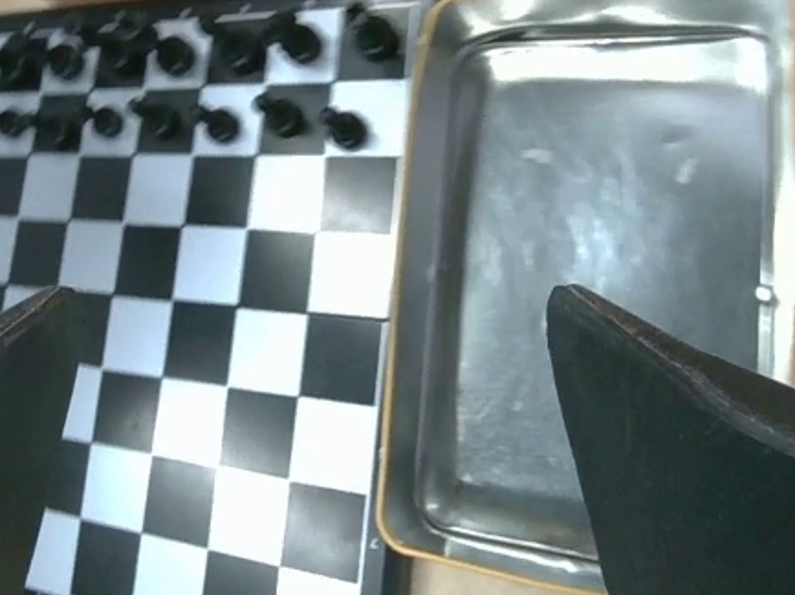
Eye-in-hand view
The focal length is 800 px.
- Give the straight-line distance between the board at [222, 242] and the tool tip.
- Around 18.9 centimetres, I'd say.
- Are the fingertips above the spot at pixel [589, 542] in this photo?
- Yes.
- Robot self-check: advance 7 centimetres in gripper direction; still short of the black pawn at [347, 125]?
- yes
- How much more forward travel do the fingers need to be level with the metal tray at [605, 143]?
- Approximately 12.4 centimetres.
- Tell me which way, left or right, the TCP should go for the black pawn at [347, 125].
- right
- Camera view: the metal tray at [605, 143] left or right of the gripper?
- It's right for the metal tray at [605, 143].
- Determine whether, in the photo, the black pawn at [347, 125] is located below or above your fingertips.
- The black pawn at [347, 125] appears above the fingertips in the photo.
